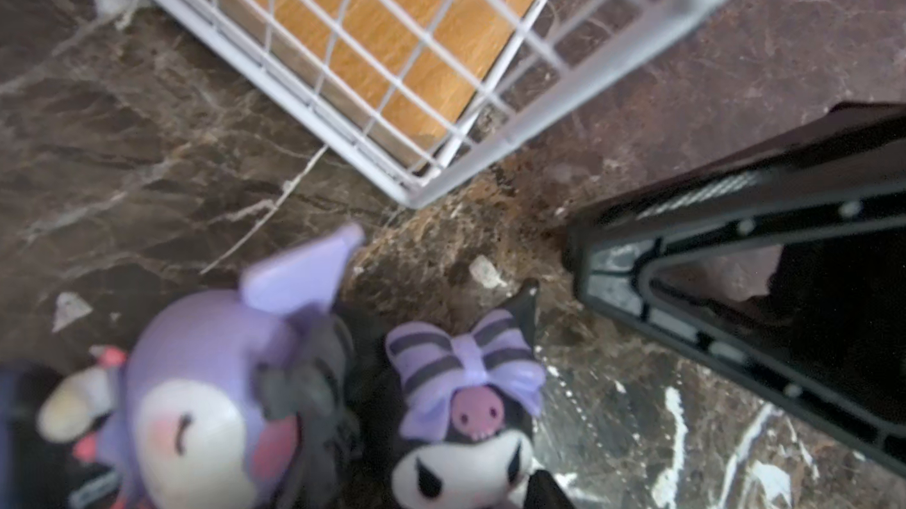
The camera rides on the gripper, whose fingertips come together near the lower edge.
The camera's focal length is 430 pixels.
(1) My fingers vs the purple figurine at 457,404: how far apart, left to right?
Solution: 0.3 inches to the right
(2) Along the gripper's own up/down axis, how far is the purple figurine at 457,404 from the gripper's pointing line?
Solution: 1.0 inches up
